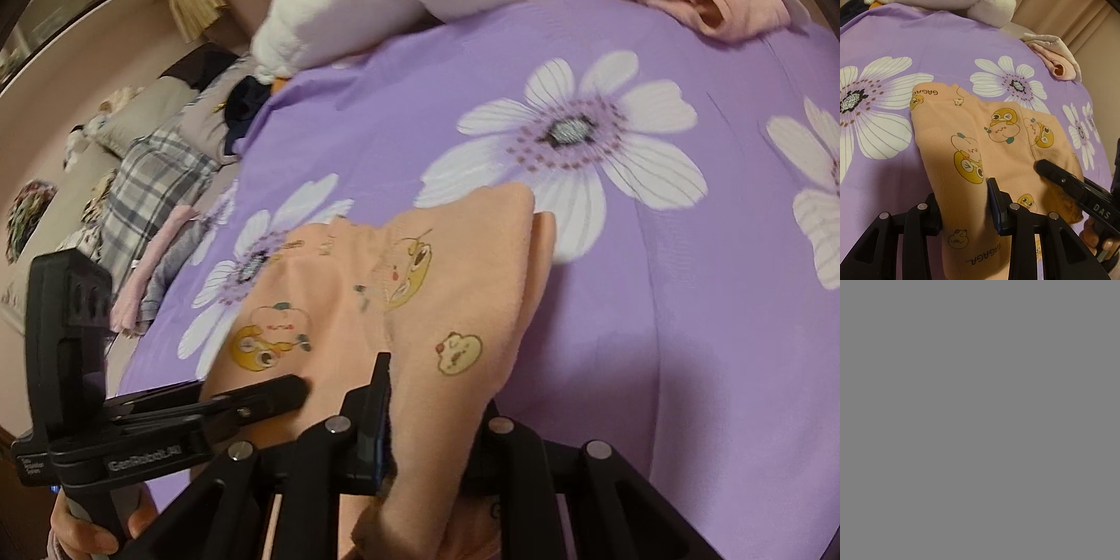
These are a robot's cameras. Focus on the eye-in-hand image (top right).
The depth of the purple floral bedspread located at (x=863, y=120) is 11.5 centimeters.
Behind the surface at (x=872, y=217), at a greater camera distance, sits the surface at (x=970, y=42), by 21.9 centimeters.
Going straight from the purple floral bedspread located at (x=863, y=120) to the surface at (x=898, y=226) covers 13.5 centimeters.
